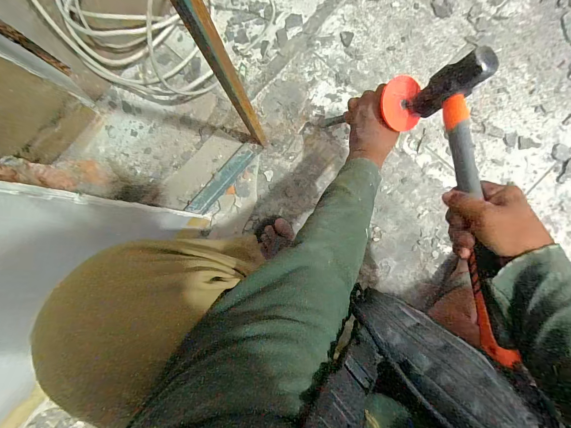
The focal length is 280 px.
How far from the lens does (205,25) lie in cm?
26.1

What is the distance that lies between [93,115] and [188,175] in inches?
11.73

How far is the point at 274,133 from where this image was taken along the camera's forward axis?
0.647m

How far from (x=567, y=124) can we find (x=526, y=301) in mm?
526

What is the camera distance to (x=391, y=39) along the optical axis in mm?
634

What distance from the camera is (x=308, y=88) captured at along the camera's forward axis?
64.8cm

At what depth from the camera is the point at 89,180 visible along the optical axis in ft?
1.806

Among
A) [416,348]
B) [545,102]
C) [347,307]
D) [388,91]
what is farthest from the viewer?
[545,102]

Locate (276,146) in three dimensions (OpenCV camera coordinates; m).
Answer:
(-0.021, -0.154, 0.647)

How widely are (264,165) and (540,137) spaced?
1.906 feet

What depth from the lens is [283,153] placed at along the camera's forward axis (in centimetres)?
64.6

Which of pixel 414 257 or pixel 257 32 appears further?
pixel 257 32

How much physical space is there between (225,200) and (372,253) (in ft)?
1.122

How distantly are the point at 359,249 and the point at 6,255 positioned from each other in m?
0.412

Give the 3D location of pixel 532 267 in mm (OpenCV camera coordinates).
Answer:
(246, 53, 283)

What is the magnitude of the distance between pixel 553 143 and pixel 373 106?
44.3 centimetres

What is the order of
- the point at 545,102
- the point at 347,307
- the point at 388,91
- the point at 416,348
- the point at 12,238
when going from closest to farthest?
the point at 416,348, the point at 347,307, the point at 12,238, the point at 388,91, the point at 545,102

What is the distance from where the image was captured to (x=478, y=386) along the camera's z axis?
0.770 feet

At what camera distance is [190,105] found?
2.202ft

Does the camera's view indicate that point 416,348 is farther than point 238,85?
No

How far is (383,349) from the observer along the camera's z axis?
0.859ft

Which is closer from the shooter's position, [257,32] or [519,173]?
[519,173]

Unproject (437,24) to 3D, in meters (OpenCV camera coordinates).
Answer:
(0.332, -0.415, 0.620)
